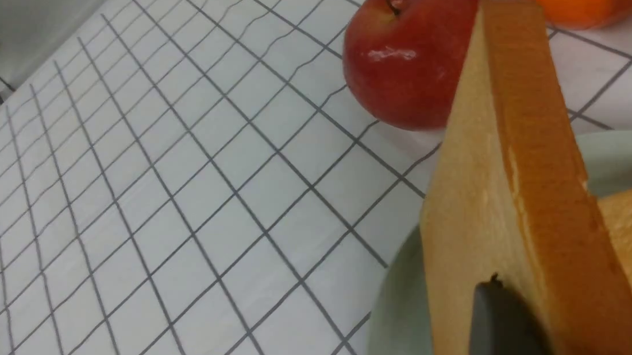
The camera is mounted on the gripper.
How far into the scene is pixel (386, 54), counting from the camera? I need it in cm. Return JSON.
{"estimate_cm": 25.7}
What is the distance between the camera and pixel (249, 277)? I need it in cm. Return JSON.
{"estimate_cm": 31.7}
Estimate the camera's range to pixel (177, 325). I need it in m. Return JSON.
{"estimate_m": 0.331}
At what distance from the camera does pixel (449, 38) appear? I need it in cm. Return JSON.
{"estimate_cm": 25.8}
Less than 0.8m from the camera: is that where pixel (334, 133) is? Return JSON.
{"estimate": true}
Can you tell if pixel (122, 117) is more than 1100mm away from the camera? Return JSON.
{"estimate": false}
